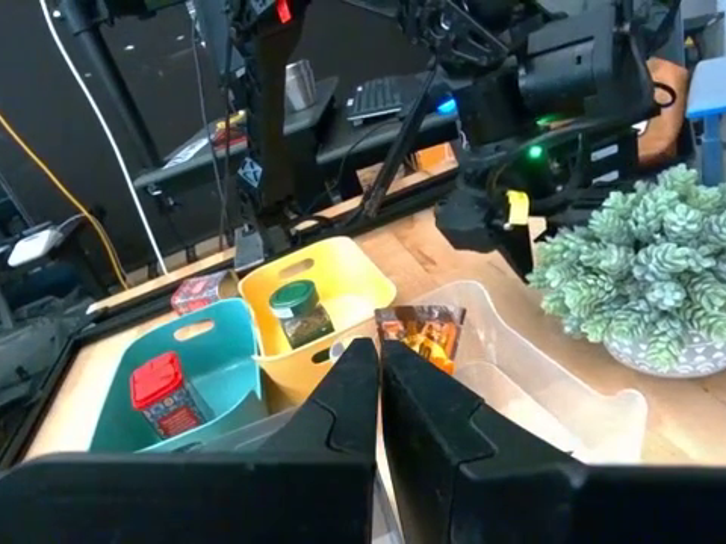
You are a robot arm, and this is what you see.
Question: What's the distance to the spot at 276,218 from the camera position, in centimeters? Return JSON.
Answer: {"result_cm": 77.5}

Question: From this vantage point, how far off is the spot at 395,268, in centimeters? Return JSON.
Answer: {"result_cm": 66.1}

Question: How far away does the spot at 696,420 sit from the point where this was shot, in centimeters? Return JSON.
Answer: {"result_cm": 35.0}

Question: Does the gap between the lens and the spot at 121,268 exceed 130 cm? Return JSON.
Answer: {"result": true}

